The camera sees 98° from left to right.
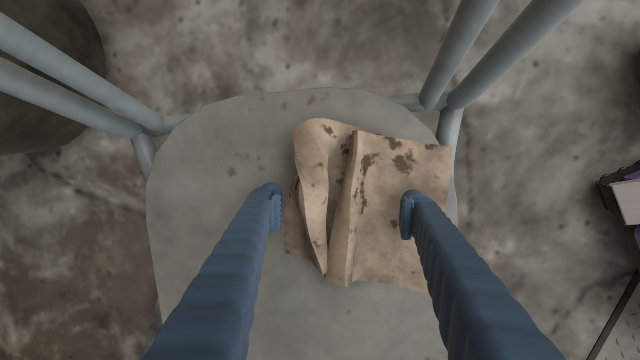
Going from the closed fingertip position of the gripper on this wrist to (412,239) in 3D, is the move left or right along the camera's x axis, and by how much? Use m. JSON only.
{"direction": "right", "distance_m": 0.087}

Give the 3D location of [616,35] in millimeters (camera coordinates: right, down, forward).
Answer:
(723, -352, 680)

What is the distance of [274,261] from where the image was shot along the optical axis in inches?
13.58

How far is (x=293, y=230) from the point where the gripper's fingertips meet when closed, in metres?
0.069

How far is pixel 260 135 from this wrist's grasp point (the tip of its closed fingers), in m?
0.126

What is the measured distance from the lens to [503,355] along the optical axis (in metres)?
0.074

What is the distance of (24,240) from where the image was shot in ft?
2.869

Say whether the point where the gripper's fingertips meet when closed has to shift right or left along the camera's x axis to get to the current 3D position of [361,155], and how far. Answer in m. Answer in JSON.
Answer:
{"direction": "right", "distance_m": 0.021}

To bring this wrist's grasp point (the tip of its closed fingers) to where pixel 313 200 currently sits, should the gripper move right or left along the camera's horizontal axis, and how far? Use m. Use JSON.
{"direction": "left", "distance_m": 0.028}

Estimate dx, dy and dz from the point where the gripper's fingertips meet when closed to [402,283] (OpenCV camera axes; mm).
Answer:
(77, 93, 34)

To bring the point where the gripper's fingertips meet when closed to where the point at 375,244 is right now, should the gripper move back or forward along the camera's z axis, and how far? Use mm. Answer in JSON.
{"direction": "forward", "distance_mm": 30}

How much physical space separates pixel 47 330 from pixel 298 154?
1193 mm

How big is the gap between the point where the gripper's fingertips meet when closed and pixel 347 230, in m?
0.026

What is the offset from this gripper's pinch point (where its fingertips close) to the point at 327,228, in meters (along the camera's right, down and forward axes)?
(-0.013, 0.027, 0.031)

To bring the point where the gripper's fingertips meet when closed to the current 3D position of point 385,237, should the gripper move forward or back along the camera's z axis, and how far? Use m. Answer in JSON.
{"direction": "forward", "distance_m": 0.029}

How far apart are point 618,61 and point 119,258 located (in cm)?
146.4

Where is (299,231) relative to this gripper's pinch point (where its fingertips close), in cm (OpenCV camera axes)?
(-4.6, 3.0, 2.7)

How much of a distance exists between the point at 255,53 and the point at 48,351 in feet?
3.848

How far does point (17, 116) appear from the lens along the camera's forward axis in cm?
60.5

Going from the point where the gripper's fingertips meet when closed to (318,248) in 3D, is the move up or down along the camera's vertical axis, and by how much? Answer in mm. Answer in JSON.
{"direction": "down", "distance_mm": 42}
